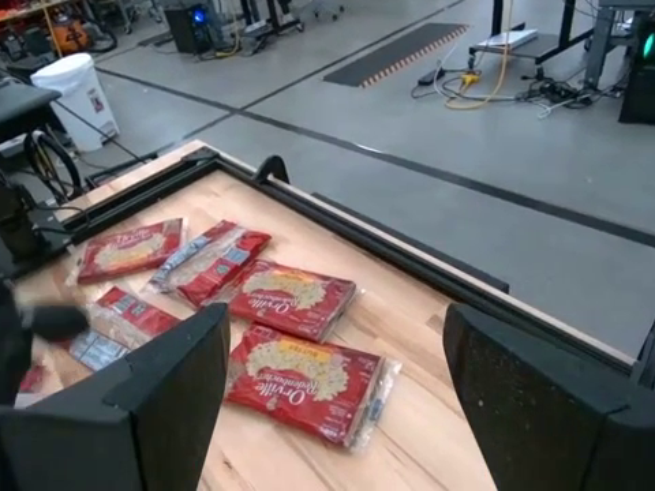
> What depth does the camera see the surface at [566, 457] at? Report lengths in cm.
Around 7 cm
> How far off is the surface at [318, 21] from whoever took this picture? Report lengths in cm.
Around 548 cm
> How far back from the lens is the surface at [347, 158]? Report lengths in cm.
Around 274 cm
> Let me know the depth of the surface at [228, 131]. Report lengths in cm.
Around 336 cm
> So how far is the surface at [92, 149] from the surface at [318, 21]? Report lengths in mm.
Around 3250 mm
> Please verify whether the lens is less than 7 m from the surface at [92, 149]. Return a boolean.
True
